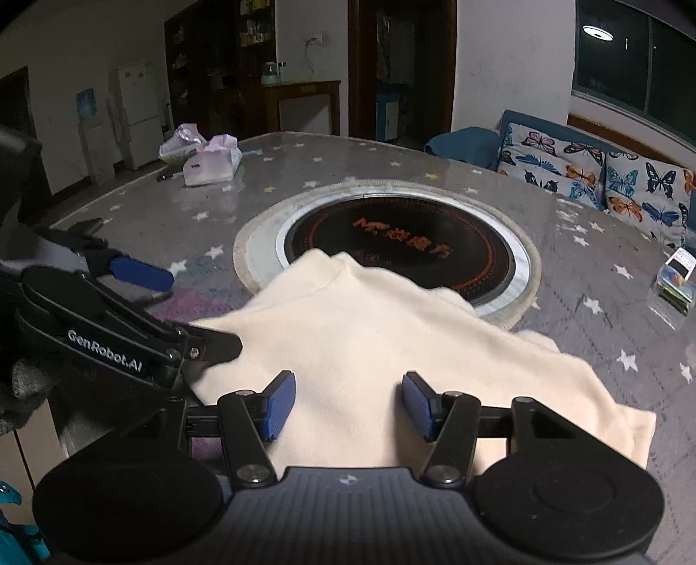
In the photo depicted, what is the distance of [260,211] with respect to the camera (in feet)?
1.224

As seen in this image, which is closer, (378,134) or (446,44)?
(446,44)

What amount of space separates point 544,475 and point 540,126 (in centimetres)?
204.4

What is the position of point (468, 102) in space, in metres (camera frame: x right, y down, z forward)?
(0.794, -1.303, 1.724)

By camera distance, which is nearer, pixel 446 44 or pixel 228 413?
pixel 228 413

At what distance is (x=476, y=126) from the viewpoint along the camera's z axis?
5.380 feet

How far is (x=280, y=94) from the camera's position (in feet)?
6.013

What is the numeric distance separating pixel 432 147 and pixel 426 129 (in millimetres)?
2432

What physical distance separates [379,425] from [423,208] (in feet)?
1.009

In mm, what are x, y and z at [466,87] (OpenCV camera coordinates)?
(775, -1394, 1667)

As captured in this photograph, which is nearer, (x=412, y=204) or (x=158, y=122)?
(x=412, y=204)

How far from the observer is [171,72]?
9.948ft

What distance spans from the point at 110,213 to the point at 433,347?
531mm

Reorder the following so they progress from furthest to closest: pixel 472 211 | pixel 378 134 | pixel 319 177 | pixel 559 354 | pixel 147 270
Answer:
1. pixel 378 134
2. pixel 319 177
3. pixel 472 211
4. pixel 147 270
5. pixel 559 354

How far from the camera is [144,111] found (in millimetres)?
2921

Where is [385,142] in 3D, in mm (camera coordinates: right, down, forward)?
(411, -1716, 3191)

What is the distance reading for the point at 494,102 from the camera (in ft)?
5.314

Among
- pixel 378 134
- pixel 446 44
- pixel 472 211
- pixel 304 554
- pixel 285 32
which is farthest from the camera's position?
pixel 378 134

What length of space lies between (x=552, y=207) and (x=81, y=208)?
0.847m

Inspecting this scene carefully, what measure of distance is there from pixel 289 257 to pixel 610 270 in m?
0.361

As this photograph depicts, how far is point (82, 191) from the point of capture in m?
2.903

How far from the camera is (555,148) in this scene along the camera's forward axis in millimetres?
1369

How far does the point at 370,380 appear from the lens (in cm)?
16.1
